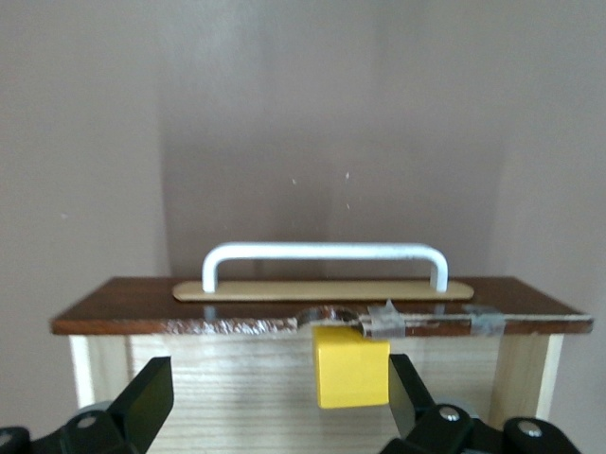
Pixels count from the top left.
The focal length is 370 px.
> What distance separates the yellow block at (x=350, y=368) from the camera? Round it. Answer in a sentence.
It's about 9 inches away.
> distance camera the pale arch at (x=326, y=254)
Round it. Answer in a sentence.
That's 10 inches.
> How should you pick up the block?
Grip opposite sides gently
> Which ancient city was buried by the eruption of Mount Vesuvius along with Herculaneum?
Pompeii
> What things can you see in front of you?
I can see a yellow block, a silver handle on a tan strip, a wooden structure with a dark brown top, some clear tape and my gripper fingers.
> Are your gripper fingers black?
Yes, my gripper fingers are black.
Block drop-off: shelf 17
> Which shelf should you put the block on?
The block should go on shelf 17.
